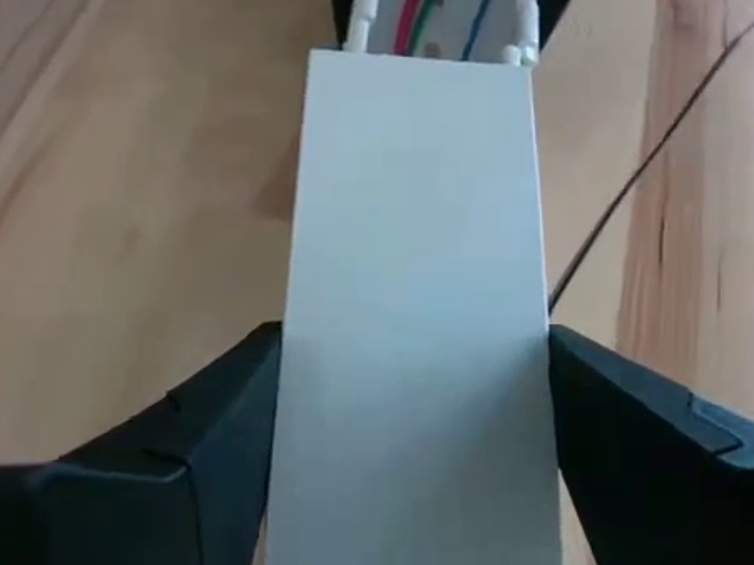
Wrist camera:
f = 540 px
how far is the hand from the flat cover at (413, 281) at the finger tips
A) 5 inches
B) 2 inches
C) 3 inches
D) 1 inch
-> D
